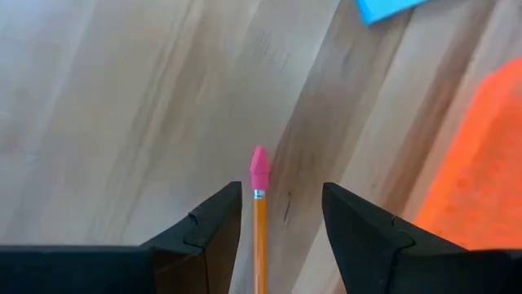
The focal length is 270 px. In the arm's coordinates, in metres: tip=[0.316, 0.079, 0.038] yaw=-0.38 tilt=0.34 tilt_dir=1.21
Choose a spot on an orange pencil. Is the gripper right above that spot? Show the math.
Orange pencil: pixel (260, 245)
Where the gripper would land: (280, 180)
Offset right in the picture ≈ -0.013 m
Offset up in the picture ≈ -0.038 m
Picture right, in the arm's axes = (cos(yaw), sin(yaw)) = (cos(-0.38), sin(-0.38)) = (0.929, -0.371)
Picture up, in the arm's axes = (-sin(yaw), cos(yaw)) = (0.371, 0.929)
Move = offset right * picture right + offset up * picture up = -0.013 * (0.929, -0.371) + (-0.038) * (0.371, 0.929) = (-0.026, -0.030) m
New position = tip + move = (0.316, 0.079) + (-0.026, -0.030) = (0.290, 0.049) m
Length of the move = sqrt((-0.026)^2 + (-0.030)^2) = 0.040 m
Lined up (within 0.02 m)? 0.040 >= 0.02, so no
